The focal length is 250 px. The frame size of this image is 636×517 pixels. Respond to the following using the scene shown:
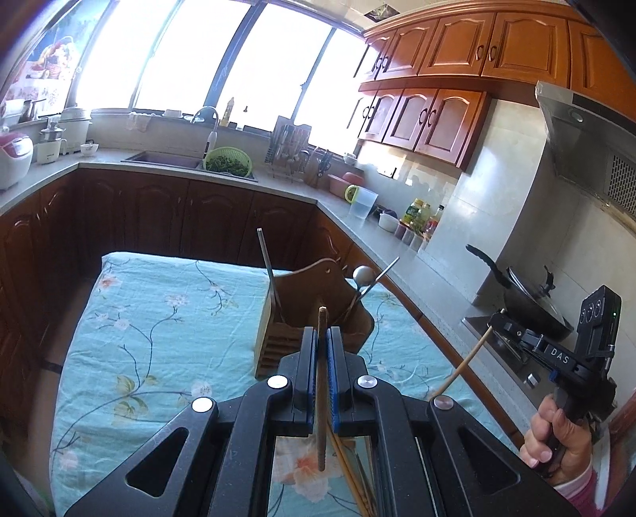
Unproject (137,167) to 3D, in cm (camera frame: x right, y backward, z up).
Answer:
(-89.6, -88.8, 52.0)

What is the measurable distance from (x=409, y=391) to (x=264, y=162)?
1681 mm

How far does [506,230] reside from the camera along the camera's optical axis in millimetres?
729

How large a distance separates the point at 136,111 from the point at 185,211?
104.8 cm

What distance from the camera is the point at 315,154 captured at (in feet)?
5.388

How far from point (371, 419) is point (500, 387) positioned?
589 mm

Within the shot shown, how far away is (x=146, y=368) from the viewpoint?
0.273 metres

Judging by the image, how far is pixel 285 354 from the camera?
13.06 inches

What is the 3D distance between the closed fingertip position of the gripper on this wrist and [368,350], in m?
0.403

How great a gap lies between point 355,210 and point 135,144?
157.6 centimetres

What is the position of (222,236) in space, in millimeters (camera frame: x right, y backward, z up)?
(-534, -1280, 206)

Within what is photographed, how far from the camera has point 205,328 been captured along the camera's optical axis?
0.390 meters

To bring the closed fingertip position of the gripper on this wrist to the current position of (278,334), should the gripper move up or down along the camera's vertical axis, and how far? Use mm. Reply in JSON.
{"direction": "down", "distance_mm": 44}

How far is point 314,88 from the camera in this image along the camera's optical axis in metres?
1.548

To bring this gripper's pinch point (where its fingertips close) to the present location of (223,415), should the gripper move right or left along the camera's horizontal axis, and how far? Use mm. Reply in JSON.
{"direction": "left", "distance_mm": 30}

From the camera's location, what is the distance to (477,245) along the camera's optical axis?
0.852 metres

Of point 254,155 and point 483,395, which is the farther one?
point 254,155

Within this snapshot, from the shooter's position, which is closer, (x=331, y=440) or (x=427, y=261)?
(x=331, y=440)

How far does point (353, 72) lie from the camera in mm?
1415

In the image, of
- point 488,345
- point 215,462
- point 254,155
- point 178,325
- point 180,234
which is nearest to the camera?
point 215,462

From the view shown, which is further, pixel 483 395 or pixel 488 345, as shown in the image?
pixel 488 345

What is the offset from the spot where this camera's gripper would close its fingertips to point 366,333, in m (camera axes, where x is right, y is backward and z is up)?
(0.068, -0.218, -0.052)

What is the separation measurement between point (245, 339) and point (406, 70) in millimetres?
1466

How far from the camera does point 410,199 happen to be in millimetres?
1495

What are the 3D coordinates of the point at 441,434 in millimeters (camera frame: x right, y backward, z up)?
(34, -53, -46)

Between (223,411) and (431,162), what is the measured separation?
1389mm

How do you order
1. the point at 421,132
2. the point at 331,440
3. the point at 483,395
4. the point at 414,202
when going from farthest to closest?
the point at 414,202 > the point at 421,132 > the point at 483,395 > the point at 331,440
